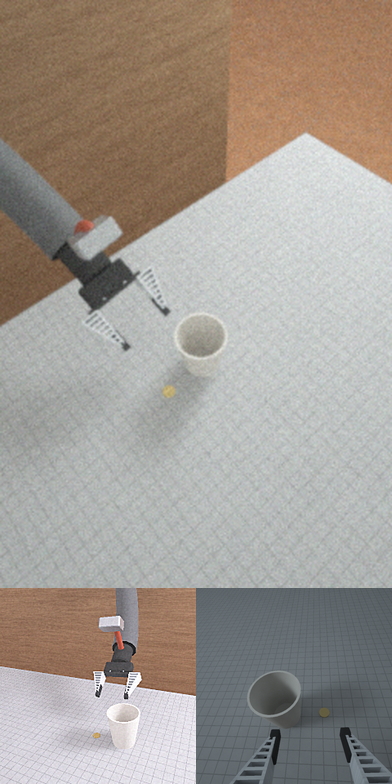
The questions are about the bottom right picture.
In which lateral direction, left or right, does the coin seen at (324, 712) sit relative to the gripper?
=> Looks like right.
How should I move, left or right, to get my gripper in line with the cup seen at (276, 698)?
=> The answer is left.
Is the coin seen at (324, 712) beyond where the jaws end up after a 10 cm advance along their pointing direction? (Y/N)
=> N
